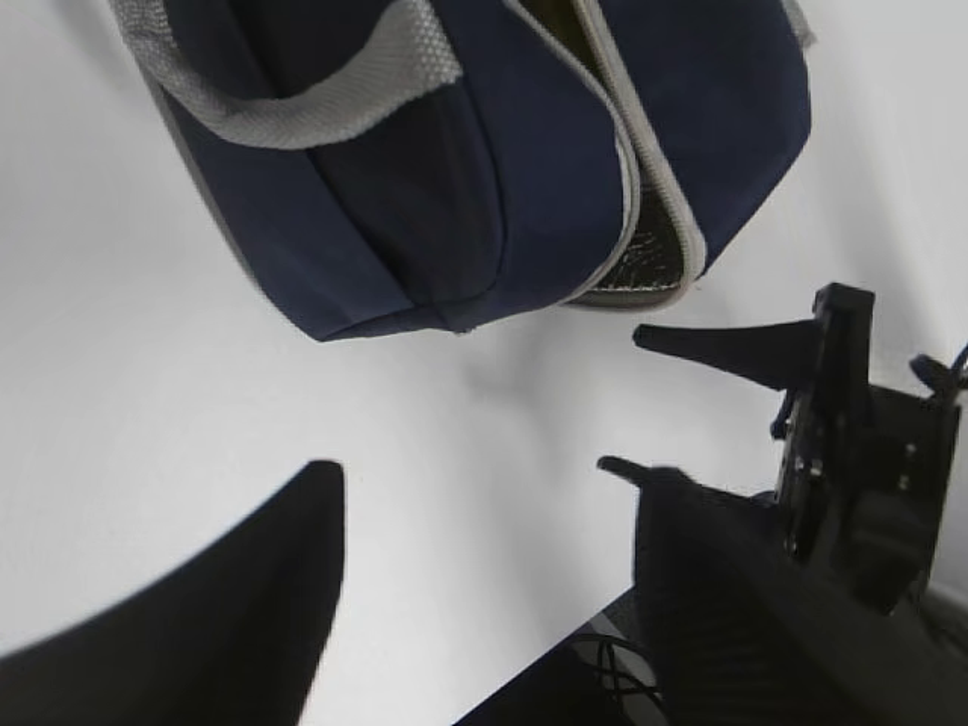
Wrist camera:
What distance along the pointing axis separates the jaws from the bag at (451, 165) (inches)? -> About 3.2in.
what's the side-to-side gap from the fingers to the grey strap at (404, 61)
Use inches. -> 0.8in left, more or less.
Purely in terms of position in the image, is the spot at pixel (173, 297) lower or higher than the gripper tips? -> The spot at pixel (173, 297) is higher in the image.
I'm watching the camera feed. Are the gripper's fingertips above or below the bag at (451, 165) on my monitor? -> In the picture, the gripper's fingertips are below the bag at (451, 165).
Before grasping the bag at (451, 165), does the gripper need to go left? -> yes
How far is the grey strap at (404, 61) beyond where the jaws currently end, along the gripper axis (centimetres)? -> Around 7.9cm forward.
